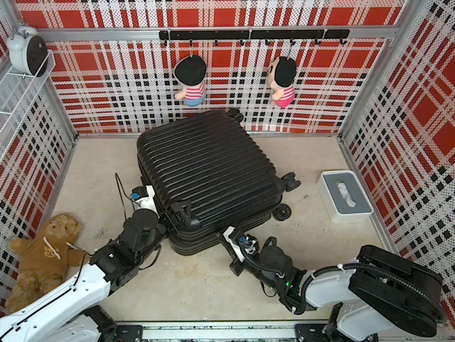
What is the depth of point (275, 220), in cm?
97.7
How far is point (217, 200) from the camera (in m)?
0.776
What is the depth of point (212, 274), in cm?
86.6
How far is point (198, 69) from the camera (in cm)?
94.3
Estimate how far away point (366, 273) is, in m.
0.507
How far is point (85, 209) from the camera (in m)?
0.999
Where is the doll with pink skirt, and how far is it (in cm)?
(283, 71), 97.6 cm
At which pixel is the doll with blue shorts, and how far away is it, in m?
(189, 70), 0.939 m
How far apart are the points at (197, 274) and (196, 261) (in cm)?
3.9
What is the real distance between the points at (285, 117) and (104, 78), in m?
0.761
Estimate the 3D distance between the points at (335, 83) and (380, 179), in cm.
39.3
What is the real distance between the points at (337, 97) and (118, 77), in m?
0.862
